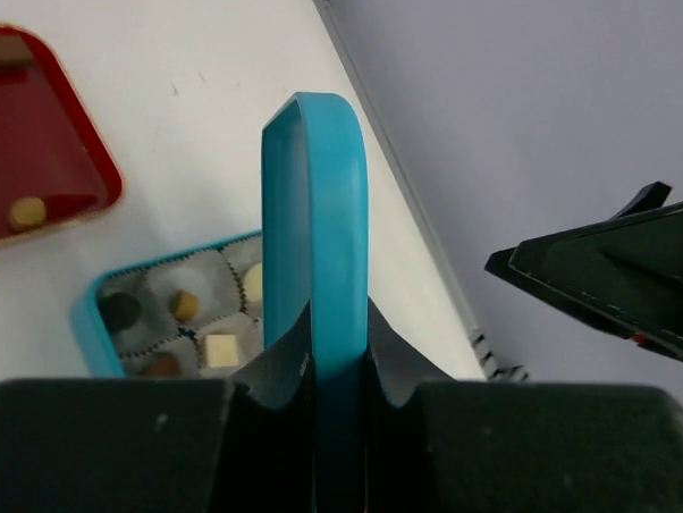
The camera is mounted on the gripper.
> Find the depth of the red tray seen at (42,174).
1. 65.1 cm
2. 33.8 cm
2. 33.8 cm
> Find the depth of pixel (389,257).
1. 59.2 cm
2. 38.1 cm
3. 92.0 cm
1. 59.2 cm
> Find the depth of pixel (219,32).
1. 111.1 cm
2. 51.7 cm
2. 51.7 cm
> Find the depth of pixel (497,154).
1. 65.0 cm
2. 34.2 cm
1. 65.0 cm
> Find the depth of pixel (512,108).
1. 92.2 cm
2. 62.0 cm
2. 62.0 cm
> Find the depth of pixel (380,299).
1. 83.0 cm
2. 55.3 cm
2. 55.3 cm
